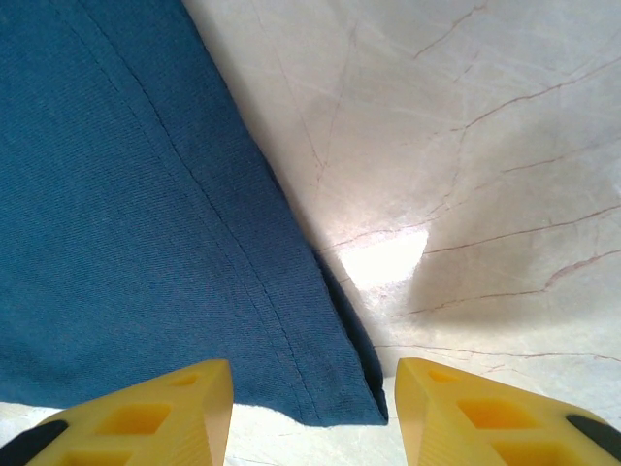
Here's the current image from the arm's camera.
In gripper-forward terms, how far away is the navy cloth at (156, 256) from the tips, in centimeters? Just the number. 2.2
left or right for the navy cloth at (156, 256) left
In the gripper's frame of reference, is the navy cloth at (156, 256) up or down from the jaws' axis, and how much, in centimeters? up by 2.2
